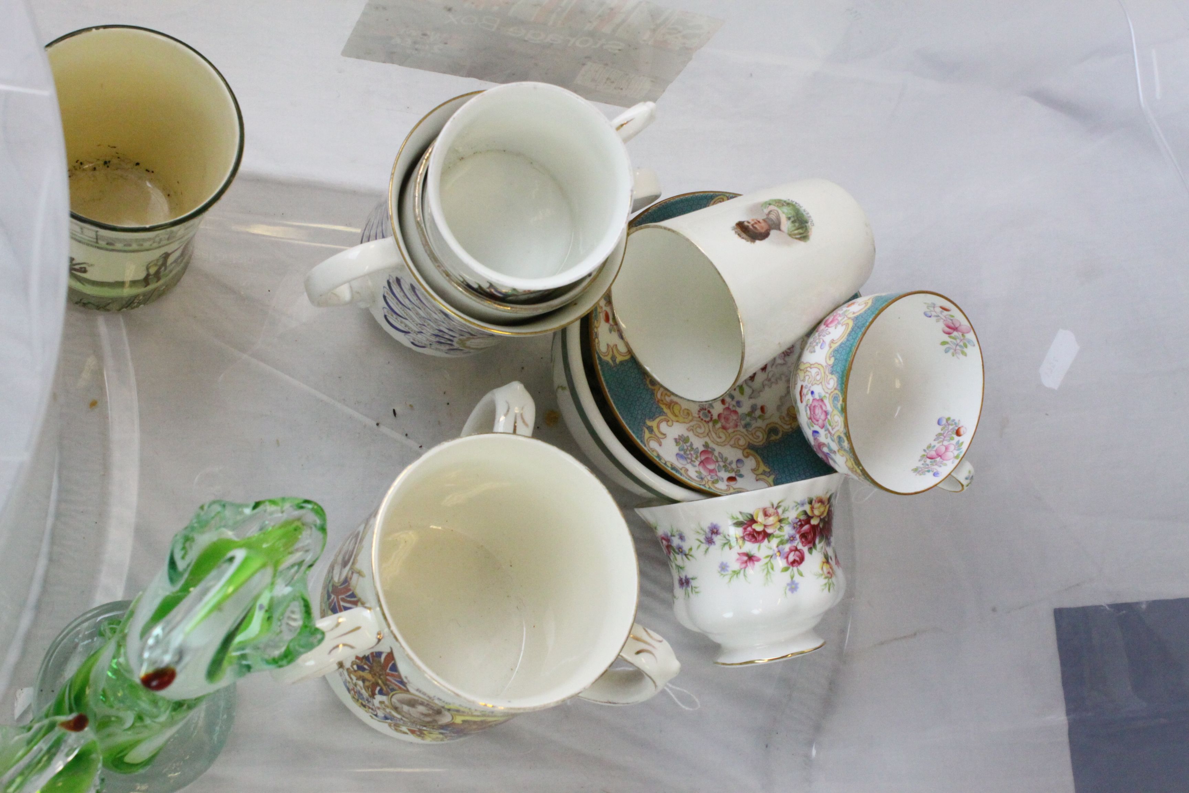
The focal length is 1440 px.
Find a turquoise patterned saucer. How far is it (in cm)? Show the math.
Pixel: (699, 427)
Opposite edges: (604, 296), (768, 486)
Apparent size = √((768 − 604)² + (486 − 296)²) = 251 px
Physical size ≈ 10.5 cm
Depth = focal length × physical size / apparent size = 1440 × 10.5 / 251 = 60.2 cm
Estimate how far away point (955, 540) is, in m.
0.685
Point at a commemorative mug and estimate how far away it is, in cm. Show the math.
Pixel: (484, 590)
Opposite edges: (281, 679), (616, 511)
Apparent size = √((616 − 281)² + (679 − 511)²) = 375 px
Physical size ≈ 14.0 cm
Depth = focal length × physical size / apparent size = 1440 × 14.0 / 375 = 53.8 cm
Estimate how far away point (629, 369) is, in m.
0.591
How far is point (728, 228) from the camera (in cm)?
57.4
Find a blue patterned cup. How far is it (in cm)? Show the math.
Pixel: (894, 391)
Opposite edges: (875, 296), (911, 494)
Apparent size = √((911 − 875)² + (494 − 296)²) = 201 px
Physical size ≈ 8.6 cm
Depth = focal length × physical size / apparent size = 1440 × 8.6 / 201 = 61.6 cm
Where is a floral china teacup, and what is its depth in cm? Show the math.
Pixel: (755, 568)
Opposite edges: (670, 564), (841, 571)
Apparent size = √((841 − 670)² + (571 − 564)²) = 171 px
Physical size ≈ 6.7 cm
Depth = focal length × physical size / apparent size = 1440 × 6.7 / 171 = 56.4 cm
